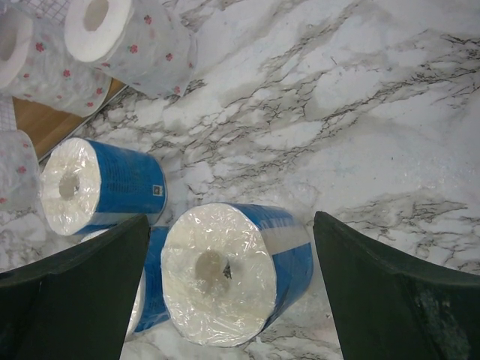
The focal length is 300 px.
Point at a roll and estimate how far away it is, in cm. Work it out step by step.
Pixel: (237, 262)
Opposite edges: (237, 204), (237, 344)
Size in the image = 344 − 204 = 140 px
True size ≈ 10.2 cm
Depth = focal length × true size / size in the image = 300 × 10.2 / 140 = 21.9 cm
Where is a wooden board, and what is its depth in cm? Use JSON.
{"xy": [47, 125], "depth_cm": 51.2}
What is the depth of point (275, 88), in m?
0.336
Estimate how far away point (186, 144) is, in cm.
38.5
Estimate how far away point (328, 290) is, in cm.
12.5
